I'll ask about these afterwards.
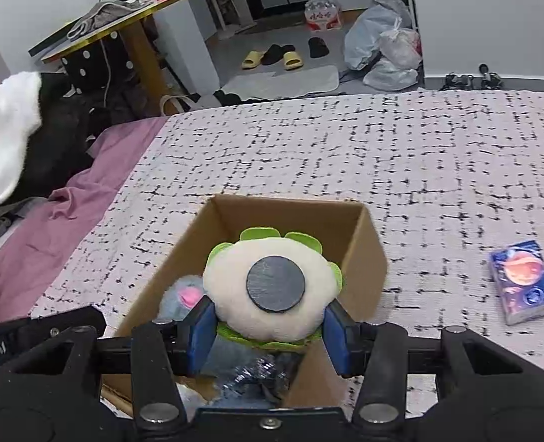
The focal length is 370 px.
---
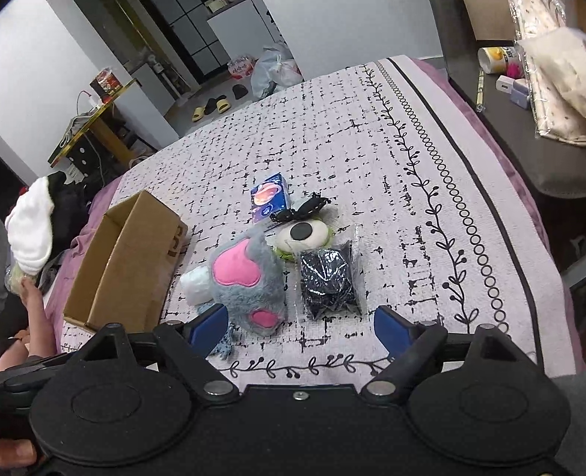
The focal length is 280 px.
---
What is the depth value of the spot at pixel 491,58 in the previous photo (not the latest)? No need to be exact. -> 50 inches
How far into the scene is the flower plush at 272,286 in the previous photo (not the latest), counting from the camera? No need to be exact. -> 5 inches
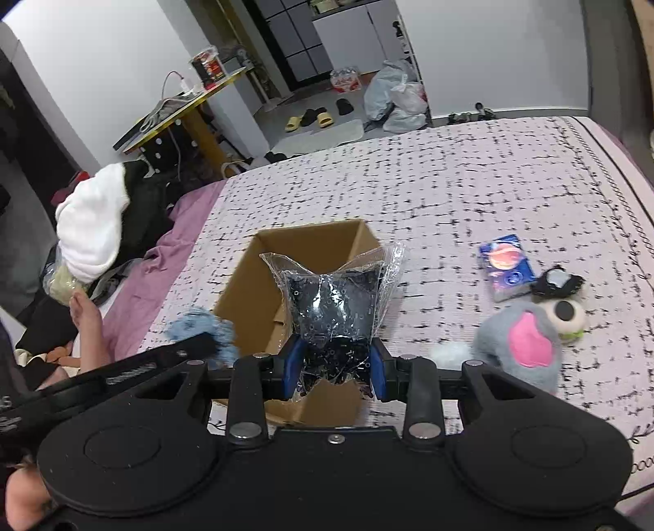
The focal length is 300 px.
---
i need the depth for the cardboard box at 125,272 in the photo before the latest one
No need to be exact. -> 12 inches
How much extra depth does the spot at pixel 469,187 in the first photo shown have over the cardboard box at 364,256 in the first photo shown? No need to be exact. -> 6 inches
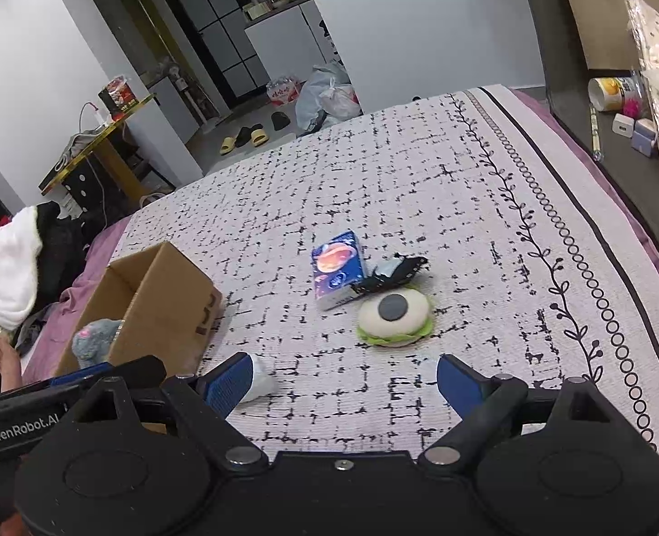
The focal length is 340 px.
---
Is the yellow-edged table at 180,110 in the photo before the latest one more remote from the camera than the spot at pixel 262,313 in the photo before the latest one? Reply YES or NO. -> YES
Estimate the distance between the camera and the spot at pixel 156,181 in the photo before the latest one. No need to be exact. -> 32 inches
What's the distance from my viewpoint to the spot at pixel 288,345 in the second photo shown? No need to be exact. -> 10 inches
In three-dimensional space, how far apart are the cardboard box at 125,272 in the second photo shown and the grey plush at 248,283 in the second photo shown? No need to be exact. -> 7 inches
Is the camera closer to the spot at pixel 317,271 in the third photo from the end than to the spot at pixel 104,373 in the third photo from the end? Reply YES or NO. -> NO
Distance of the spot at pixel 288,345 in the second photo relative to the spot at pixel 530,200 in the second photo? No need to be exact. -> 12 inches
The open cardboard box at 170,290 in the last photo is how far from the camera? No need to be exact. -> 12 inches
